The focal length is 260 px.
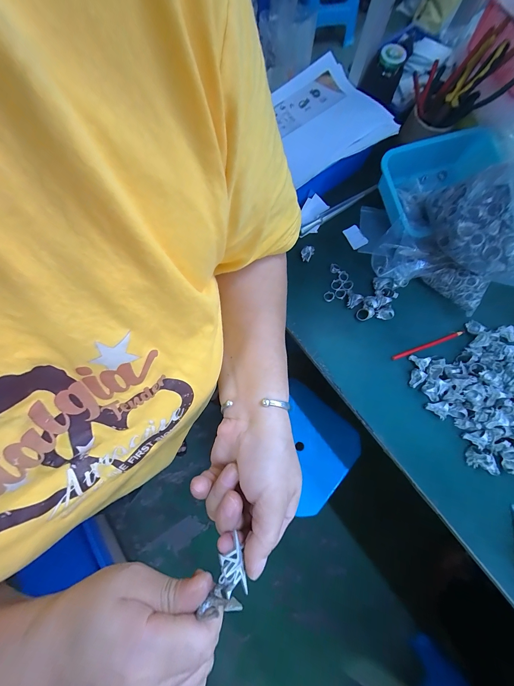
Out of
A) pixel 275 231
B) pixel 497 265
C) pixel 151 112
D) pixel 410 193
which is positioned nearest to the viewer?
pixel 151 112

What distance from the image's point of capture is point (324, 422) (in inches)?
30.55

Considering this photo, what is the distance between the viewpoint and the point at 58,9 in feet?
0.237

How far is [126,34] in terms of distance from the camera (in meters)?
0.082

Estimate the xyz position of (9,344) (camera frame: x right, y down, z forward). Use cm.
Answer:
(-9.6, 0.0, 10.2)

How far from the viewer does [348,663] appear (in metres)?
0.971

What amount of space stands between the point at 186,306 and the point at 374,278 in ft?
1.747

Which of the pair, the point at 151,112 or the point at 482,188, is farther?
the point at 482,188

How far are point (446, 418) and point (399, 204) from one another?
18.54 inches

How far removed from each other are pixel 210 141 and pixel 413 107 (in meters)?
0.759

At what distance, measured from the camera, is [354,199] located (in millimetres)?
608

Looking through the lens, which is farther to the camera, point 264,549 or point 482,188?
point 482,188

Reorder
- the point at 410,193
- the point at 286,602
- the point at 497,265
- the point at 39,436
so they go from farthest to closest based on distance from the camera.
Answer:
the point at 286,602, the point at 410,193, the point at 497,265, the point at 39,436

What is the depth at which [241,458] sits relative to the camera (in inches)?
7.45

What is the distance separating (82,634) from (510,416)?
64.8 centimetres

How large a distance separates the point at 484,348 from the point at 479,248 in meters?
0.203

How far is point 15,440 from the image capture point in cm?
12.3

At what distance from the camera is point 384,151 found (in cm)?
53.3

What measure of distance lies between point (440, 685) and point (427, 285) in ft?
4.347

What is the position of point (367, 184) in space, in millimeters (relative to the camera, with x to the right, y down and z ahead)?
(253, -363, 603)

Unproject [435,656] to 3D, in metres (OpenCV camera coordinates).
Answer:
(0.621, 1.089, 0.912)

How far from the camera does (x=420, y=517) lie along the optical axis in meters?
0.968
